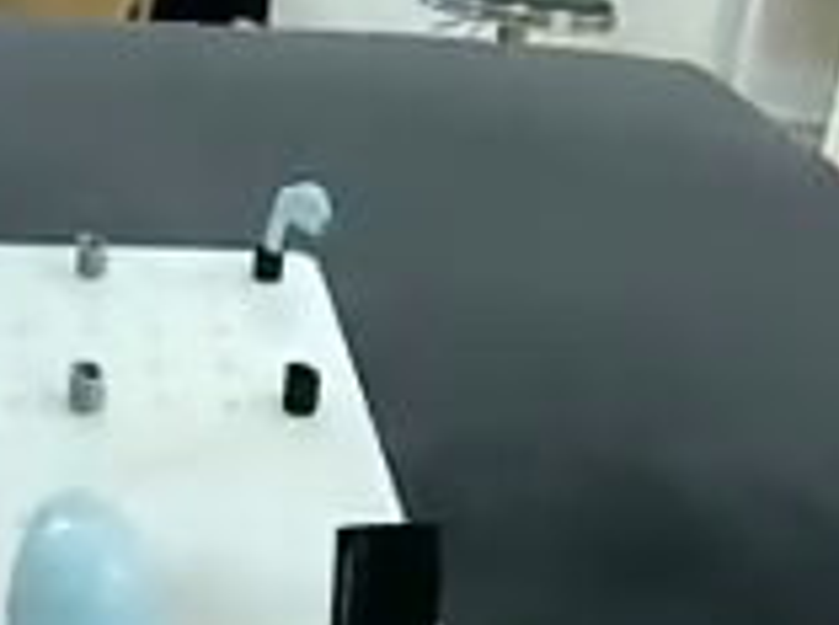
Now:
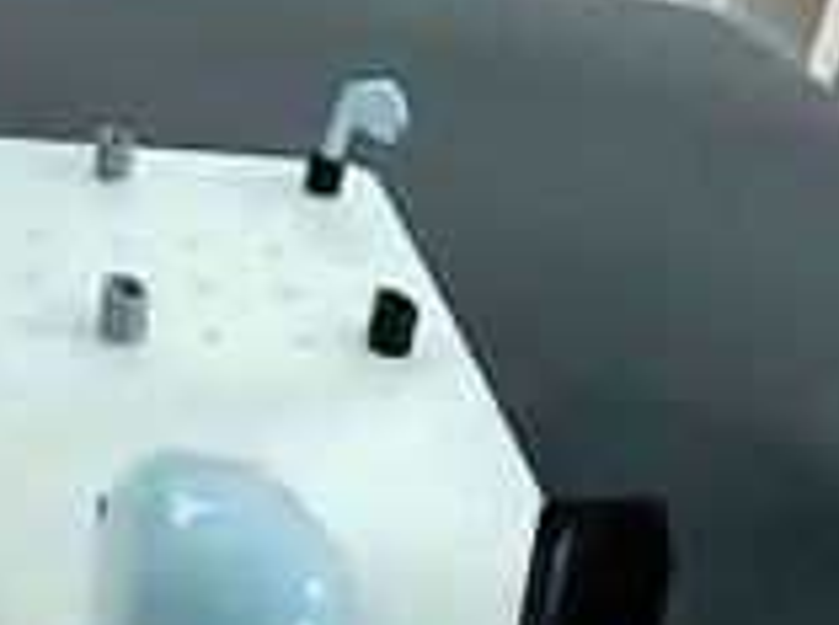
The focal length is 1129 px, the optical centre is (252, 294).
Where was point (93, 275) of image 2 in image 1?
[64, 360]
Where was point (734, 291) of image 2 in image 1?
[635, 343]
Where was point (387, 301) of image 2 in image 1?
[296, 372]
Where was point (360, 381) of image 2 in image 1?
[272, 437]
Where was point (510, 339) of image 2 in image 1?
[414, 397]
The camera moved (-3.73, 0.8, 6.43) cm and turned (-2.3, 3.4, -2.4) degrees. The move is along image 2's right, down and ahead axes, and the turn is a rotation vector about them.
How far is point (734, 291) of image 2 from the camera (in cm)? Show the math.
Match in image 1: (635, 343)
Lens distortion: too large to triangulate
Estimated depth: about 32.6 cm
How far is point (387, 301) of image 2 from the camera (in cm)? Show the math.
Match in image 1: (296, 372)
Lens distortion: small
Corrected for the turn = (296, 372) rotated by (2.3, -3.4, 2.4) degrees = (227, 327)
Parallax in x = 227 - 387 = -160 px
Pixels from centre = 227 - 252 = -25 px
Depth = (focal length * move right - pixels from centre * move ahead) / parallax = (1129 * (-3.73) - (-25) * 6.43) / (-160) = (-4211.17 - (-160.75)) / (-160) = -4050.42 / (-160) = 25.3 cm
